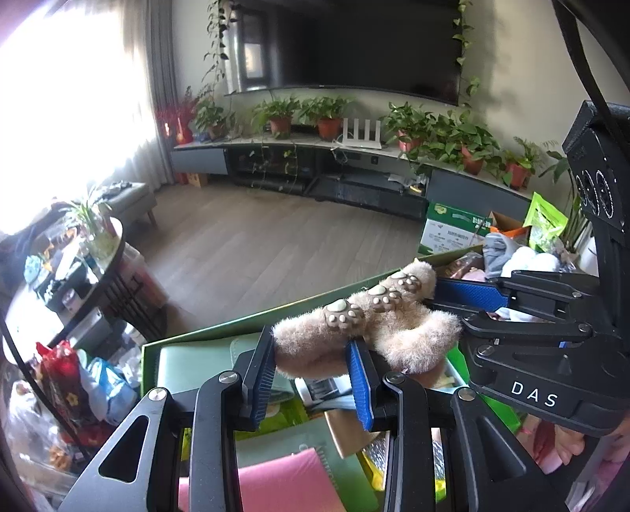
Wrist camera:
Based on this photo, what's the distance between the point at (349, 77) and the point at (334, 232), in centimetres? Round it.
96 cm

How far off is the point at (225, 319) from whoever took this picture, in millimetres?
922 mm

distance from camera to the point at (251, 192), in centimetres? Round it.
173 cm

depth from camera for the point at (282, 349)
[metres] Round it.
0.10 m

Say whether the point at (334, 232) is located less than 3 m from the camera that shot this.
yep

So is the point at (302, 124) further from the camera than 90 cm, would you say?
yep

